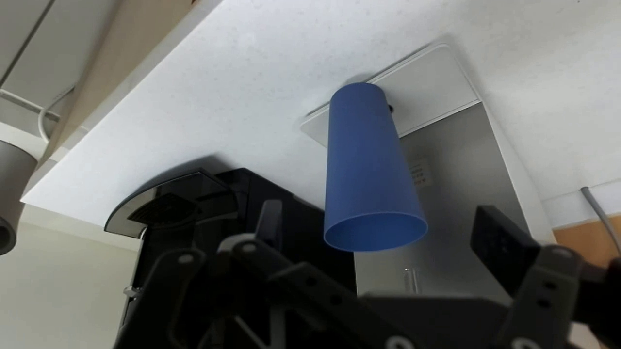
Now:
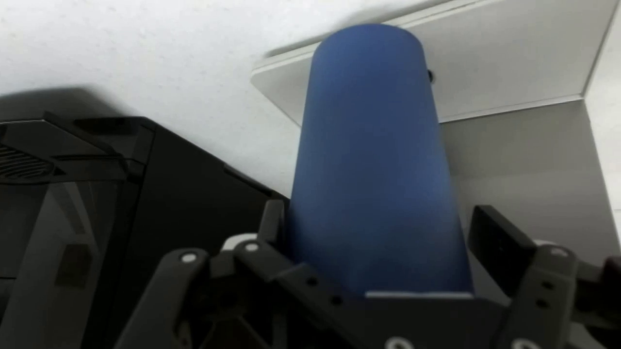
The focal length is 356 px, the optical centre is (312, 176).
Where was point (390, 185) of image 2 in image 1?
[361, 149]
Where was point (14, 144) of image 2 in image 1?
[178, 193]
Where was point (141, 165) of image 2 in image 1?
[245, 198]
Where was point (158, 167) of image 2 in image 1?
[255, 196]
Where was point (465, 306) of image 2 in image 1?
on the gripper
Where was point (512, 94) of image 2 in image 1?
[441, 107]
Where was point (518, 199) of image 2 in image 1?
[458, 162]
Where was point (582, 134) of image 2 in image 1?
[485, 120]
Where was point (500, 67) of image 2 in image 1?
[424, 94]
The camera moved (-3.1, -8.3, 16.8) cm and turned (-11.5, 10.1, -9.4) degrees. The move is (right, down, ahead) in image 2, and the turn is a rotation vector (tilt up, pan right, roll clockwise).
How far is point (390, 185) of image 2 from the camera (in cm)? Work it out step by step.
Match in image 1: (361, 149)
Lens distortion: small
Corrected for the turn = (361, 149) rotated by (11.5, -10.1, 9.4) degrees = (308, 79)
Disparity in y = 79 - 185 = -106 px
Pixels from centre = 79 - 176 = -97 px
Depth = (focal length * move down - pixels from centre * move ahead) / disparity = (356 * (-8.3) - (-97) * 16.8) / (-106) = (-2954.8 - (-1629.6)) / (-106) = -1325.2 / (-106) = 12.5 cm
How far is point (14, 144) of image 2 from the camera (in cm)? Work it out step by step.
Match in image 1: (178, 193)
Lens distortion: small
Corrected for the turn = (178, 193) rotated by (11.5, -10.1, 9.4) degrees = (102, 89)
Disparity in x = 102 - 14 = 88 px
Pixels from centre = 102 - 312 = -210 px
Depth = (focal length * move right - pixels from centre * move ahead) / disparity = (356 * (-3.1) - (-210) * 16.8) / 88 = (-1103.6 - (-3528)) / 88 = 2424.4 / 88 = 27.6 cm
